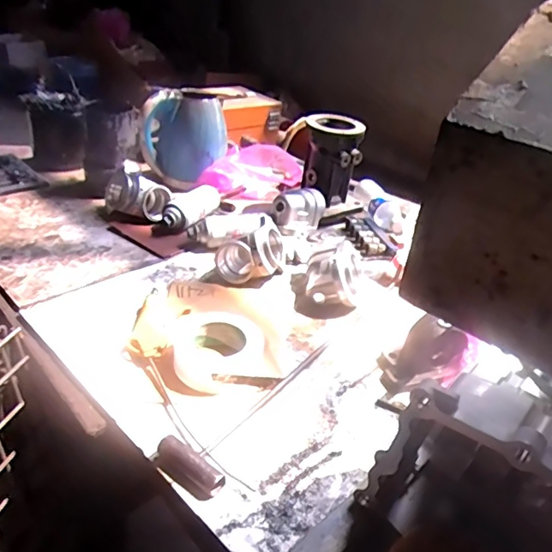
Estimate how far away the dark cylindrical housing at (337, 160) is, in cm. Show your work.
Edge pixels: (333, 114), (328, 207)
Actual size ≈ 20.8 cm
Size in the image = √((333 − 328)² + (207 − 114)²) = 93 px
Focal length ≈ 520 px
Depth = focal length × actual size / size in the image = 520 × 20.8 / 93 = 116.3 cm
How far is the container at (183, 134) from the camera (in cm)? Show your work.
Edge pixels: (179, 90), (179, 189)
Actual size ≈ 23.5 cm
Size in the image = 189 − 90 = 99 px
Depth = focal length × actual size / size in the image = 520 × 23.5 / 99 = 123.4 cm
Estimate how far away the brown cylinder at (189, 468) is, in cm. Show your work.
Edge pixels: (158, 444), (217, 492)
Actual size ≈ 8.3 cm
Size in the image = √((217 − 158)² + (492 − 444)²) = 76 px
Depth = focal length × actual size / size in the image = 520 × 8.3 / 76 = 56.8 cm
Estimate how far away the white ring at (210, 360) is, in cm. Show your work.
Edge pixels: (172, 352), (264, 352)
Actual size ≈ 12.6 cm
Size in the image = 264 − 172 = 92 px
Depth = focal length × actual size / size in the image = 520 × 12.6 / 92 = 71.2 cm
